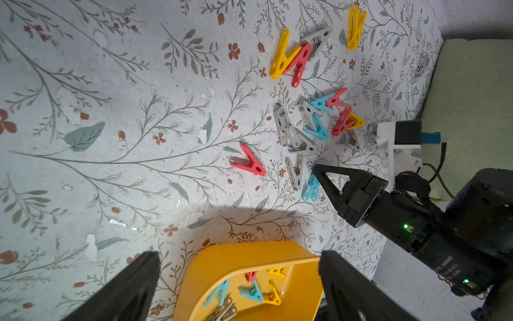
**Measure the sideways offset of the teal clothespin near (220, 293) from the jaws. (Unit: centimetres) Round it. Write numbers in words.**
Left: three centimetres.

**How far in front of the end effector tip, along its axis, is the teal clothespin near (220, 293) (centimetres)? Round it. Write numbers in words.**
Nine centimetres.

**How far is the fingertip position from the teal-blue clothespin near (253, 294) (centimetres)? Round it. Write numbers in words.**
Twenty-five centimetres.

